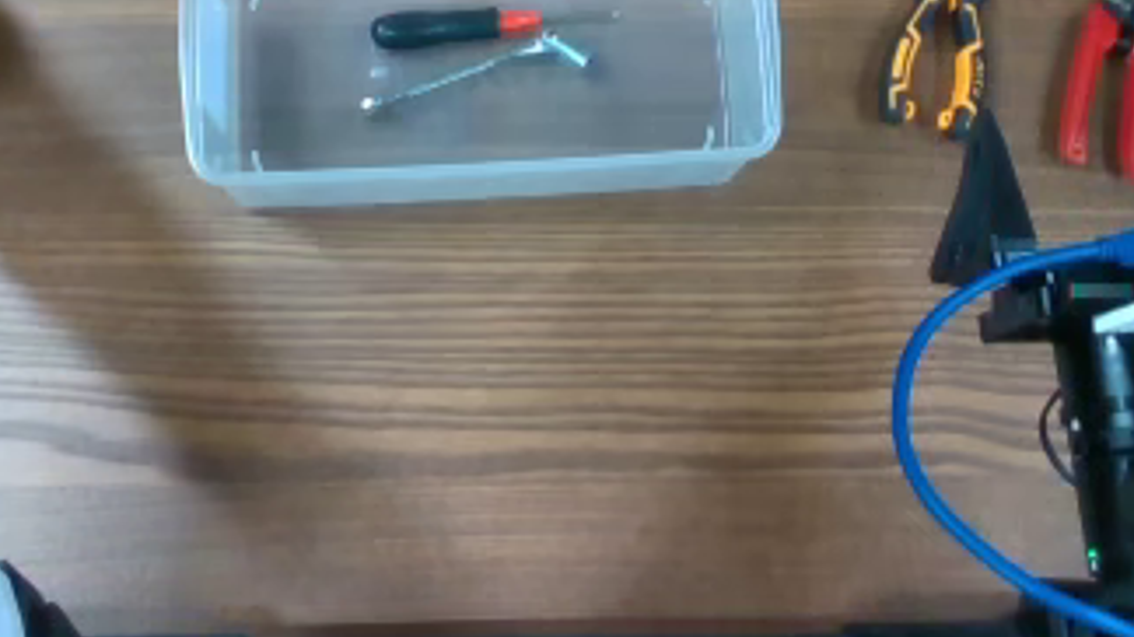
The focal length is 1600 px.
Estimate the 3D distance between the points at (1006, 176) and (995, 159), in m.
0.011
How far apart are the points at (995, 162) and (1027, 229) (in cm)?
3.8
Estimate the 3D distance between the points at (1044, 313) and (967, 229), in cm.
6.5
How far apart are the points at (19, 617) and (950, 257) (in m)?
0.439
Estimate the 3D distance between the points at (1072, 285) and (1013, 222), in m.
0.035
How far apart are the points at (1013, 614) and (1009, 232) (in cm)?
17.9
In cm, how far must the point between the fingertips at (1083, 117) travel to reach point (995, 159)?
6.4
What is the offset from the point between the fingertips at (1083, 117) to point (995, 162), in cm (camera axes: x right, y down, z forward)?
-5.2, 2.0, -3.5
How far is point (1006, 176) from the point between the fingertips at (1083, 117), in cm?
6.9
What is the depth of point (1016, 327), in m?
0.702
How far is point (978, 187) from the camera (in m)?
0.731
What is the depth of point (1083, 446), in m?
0.683
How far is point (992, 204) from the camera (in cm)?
69.2
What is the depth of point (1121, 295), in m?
0.682
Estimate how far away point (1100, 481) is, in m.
0.672
